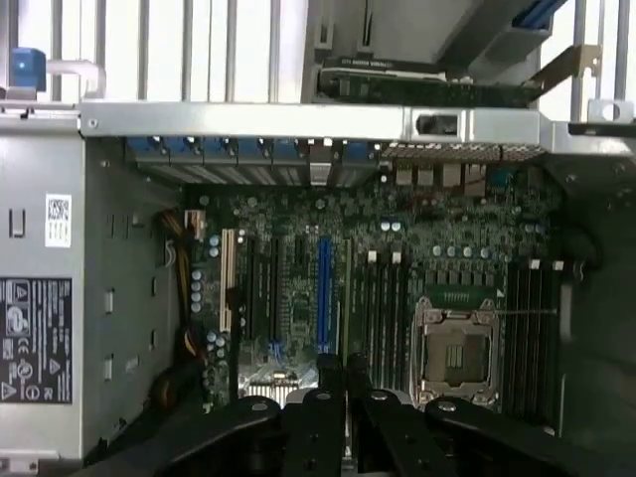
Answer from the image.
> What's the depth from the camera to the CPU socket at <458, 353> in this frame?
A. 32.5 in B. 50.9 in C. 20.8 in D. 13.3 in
D
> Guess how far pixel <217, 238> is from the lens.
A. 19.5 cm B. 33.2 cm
B
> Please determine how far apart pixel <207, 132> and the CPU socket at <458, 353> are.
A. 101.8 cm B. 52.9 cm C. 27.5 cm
C
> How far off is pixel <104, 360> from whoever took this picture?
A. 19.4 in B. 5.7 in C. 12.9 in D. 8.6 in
D
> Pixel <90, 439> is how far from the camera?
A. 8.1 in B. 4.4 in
A
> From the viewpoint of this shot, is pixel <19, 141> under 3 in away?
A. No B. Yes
A
